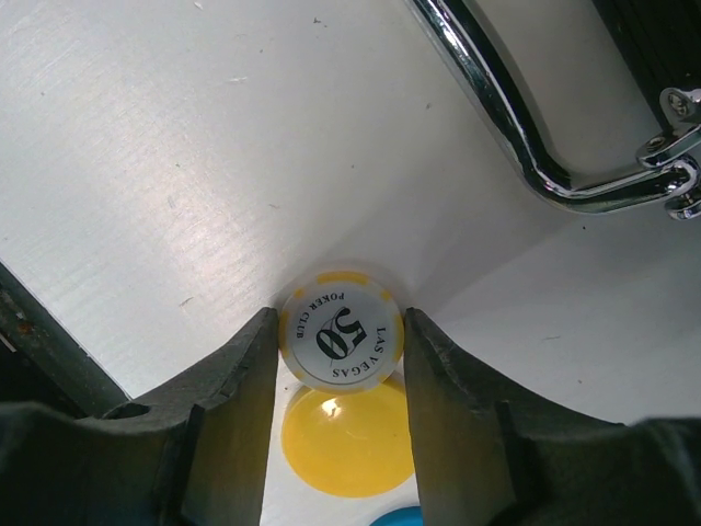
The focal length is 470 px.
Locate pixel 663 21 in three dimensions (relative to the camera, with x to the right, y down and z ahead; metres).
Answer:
(0.064, -0.050, 0.096)

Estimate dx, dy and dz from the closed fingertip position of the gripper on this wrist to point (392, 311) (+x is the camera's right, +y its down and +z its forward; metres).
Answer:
(0.015, -0.002, -0.004)

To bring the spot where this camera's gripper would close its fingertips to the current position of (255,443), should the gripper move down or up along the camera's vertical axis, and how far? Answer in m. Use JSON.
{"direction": "down", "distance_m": 0.018}

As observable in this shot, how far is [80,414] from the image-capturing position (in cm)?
18.3

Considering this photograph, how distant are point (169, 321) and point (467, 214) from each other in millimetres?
100

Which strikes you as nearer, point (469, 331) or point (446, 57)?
point (446, 57)

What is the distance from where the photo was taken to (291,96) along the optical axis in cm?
13.1

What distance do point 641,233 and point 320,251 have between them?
97mm

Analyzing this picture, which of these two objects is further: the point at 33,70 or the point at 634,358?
the point at 634,358

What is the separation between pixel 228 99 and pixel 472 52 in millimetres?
66

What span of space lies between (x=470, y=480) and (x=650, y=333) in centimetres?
12.0

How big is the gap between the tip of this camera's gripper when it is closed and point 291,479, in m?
0.07

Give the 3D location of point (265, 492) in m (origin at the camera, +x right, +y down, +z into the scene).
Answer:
(-0.018, 0.050, 0.102)

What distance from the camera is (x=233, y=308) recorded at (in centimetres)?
15.1

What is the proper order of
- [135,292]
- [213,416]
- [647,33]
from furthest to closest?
[135,292] → [647,33] → [213,416]

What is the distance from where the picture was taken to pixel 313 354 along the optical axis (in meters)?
0.15

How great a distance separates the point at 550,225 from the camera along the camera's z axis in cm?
14.2

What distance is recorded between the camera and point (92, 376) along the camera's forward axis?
0.18 m

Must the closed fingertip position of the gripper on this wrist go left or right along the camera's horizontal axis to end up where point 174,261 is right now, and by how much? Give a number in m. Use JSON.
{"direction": "left", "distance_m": 0.052}

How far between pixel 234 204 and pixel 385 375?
70 millimetres

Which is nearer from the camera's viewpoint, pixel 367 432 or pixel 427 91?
pixel 427 91

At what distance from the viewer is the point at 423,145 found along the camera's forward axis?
135mm

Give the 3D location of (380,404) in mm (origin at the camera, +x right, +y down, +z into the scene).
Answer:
(10, 47, 156)

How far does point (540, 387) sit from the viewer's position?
0.16 metres

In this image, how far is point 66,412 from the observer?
18.0 cm

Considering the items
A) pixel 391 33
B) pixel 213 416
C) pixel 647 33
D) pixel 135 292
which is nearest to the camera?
pixel 213 416

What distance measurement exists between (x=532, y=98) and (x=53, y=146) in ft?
0.45
